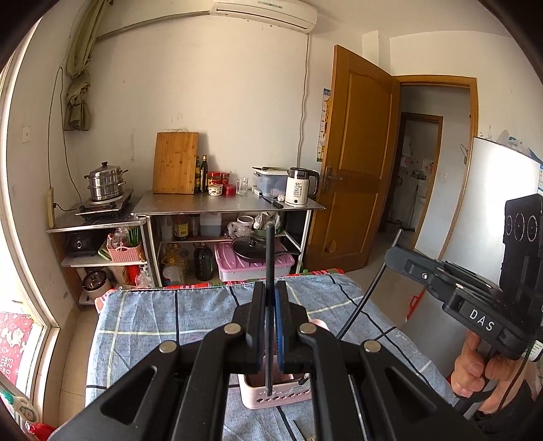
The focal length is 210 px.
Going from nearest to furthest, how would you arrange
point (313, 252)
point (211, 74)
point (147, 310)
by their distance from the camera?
1. point (147, 310)
2. point (211, 74)
3. point (313, 252)

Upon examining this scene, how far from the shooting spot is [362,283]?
71.58 inches

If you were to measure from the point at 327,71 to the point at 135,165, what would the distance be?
1761mm

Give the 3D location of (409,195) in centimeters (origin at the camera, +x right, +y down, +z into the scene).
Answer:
(264.7, -71.1, 323.1)

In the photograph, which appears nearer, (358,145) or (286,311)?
(286,311)

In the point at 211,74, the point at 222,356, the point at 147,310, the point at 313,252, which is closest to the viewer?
the point at 222,356

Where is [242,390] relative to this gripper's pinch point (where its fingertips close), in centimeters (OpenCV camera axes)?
(-4.8, 25.3, 17.0)

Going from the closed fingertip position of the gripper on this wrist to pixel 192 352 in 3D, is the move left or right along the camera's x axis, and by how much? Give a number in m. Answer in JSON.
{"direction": "left", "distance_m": 0.029}

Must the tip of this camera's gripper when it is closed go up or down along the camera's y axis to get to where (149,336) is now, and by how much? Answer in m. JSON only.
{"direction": "down", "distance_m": 0.201}

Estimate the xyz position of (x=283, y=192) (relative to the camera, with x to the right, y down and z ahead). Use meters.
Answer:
(0.106, -0.287, 1.448)

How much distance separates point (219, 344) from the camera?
70mm

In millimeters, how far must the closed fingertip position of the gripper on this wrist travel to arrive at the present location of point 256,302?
33

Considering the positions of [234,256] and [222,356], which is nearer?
[222,356]

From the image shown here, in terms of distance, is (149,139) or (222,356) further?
(149,139)

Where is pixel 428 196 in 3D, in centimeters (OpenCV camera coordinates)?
(215.3, -49.3, 218.1)

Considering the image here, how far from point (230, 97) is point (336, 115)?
0.77m

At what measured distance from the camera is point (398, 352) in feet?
1.27

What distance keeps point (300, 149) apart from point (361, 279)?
135.0cm

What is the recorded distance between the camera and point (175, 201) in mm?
1205

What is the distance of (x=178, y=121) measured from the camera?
1221mm

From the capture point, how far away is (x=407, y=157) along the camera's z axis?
2.87m

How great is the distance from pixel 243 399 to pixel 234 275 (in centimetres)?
107.3

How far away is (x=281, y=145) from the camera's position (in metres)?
1.57

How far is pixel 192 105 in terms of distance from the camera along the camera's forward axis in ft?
3.96

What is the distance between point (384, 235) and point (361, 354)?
3.48 m

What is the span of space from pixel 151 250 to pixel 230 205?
559 millimetres

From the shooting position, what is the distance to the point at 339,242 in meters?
1.75
